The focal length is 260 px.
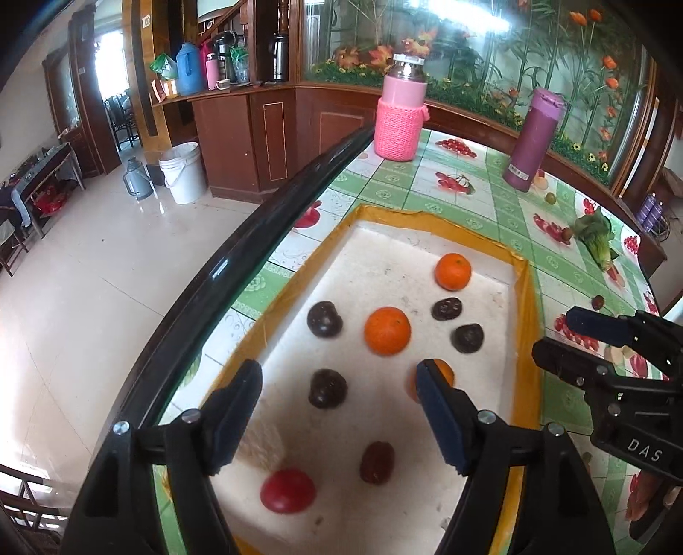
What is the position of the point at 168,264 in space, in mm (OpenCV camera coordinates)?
(-899, -157, 1183)

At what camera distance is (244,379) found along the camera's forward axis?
0.091m

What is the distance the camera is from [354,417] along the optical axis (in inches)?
6.38

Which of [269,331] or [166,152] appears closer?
[269,331]

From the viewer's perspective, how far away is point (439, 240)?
0.791ft

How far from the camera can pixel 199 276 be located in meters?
0.234

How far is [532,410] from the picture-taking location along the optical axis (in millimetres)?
120

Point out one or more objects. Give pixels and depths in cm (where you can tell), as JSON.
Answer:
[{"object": "pink knit-covered flask", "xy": [400, 115], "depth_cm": 31.8}, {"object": "leafy green vegetable", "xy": [596, 239]}, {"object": "purple bottle", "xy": [532, 139], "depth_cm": 31.0}, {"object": "dark fruit", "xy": [328, 387], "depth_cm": 15.4}, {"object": "red tomato", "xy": [288, 490], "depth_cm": 11.0}, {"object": "dark red date", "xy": [377, 462], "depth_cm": 13.1}]

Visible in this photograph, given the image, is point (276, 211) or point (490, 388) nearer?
point (490, 388)

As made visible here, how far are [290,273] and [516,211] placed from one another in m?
0.368

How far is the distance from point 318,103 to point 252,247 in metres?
1.192

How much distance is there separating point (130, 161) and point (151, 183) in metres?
0.297

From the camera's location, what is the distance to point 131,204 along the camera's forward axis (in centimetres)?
155.4

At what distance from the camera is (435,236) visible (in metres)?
0.241

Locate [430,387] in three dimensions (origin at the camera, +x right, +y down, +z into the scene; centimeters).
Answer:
(3.7, 3.7, 9.4)

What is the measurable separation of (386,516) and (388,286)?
184 millimetres

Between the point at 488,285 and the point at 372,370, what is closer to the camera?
the point at 372,370

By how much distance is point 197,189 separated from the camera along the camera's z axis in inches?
58.54
